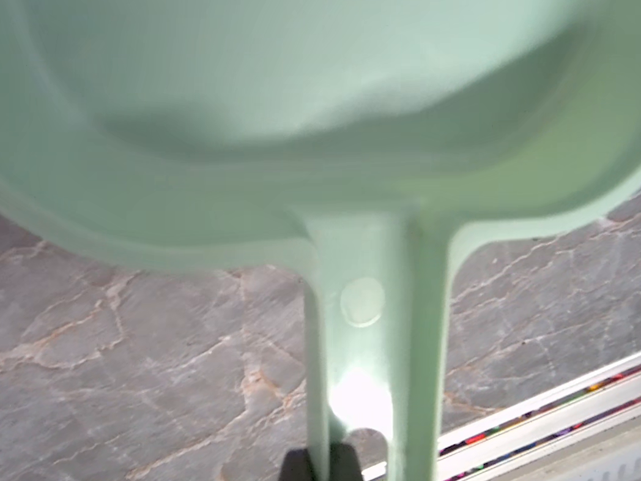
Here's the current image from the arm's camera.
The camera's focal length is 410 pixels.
quick q: the point at (294, 50) farther from cam than the point at (64, 471)? Answer yes or no.
Answer:
no
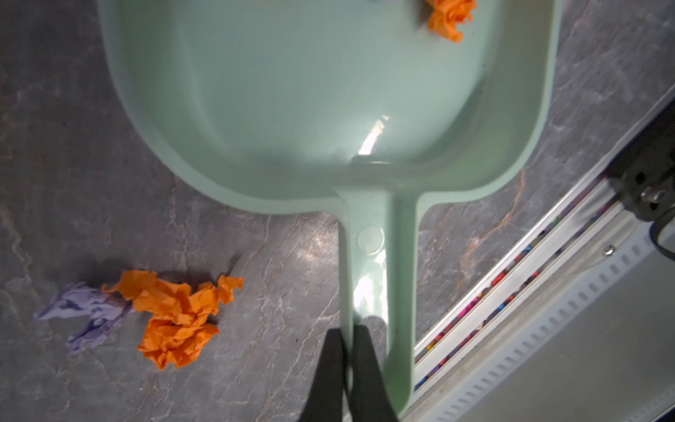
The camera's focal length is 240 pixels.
quick q: the point at (101, 408) farther from cam than the point at (615, 253)? Answer yes or no.
Answer:
no
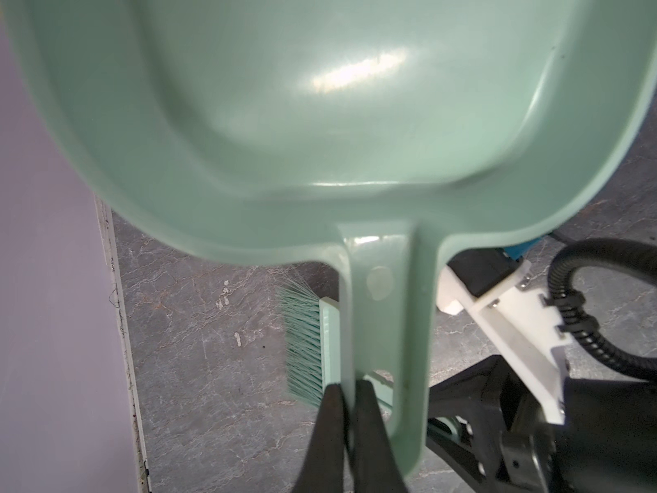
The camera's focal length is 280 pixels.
quick q: the point at (472, 44) farther from cam than the point at (306, 415)? Answer yes or no.
Answer:
no
